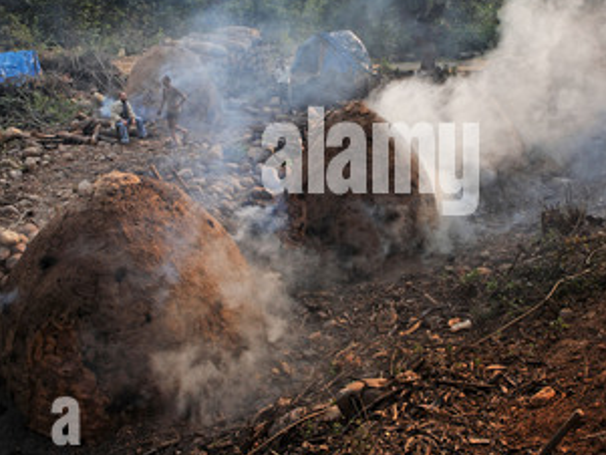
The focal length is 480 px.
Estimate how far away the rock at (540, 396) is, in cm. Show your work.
Edge pixels: (531, 406), (554, 388)
Physical size ≈ 16.0 cm
Apparent size = √((554 − 531)² + (406 − 388)²) = 29 px
Distance from the camera = focal length × physical size ÷ apparent size = 480 × 16.0 ÷ 29 = 264.8 cm
